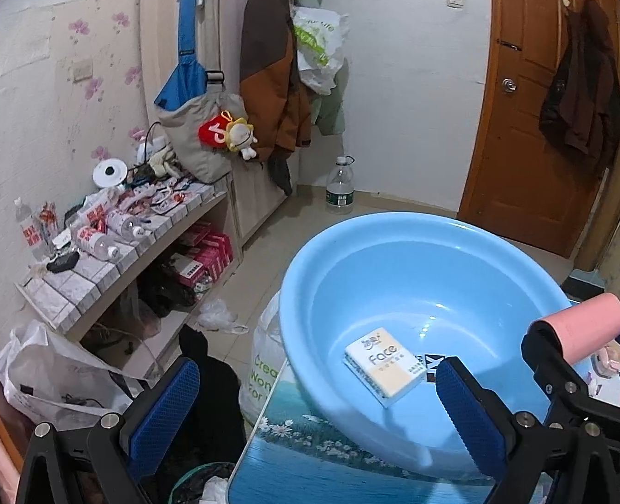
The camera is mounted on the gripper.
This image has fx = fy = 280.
how much further is the point at [477, 68] than the point at [487, 431] from the cam
[cm]
Around 96 cm
I want to know how far the point at [411, 204] is from the point at [487, 431]. [cm]
Around 165 cm
Judging from the image, how far is the point at [477, 68] from the point at [284, 107] in cm?
Around 103 cm
Please determine how far apart the point at [331, 128] and the point at [460, 231] are. [cm]
Around 117 cm
Could you estimate how far the point at [498, 309] is from the camera in cm?
Around 24 cm
Compute the depth of the point at [411, 204] in camera coordinates. [cm]
Around 158 cm
Is the point at [284, 107] further away from the camera than the point at [331, 128]?
Nope
What depth would a depth sensor at the camera report for the point at [460, 231] in cm?
Around 27 cm
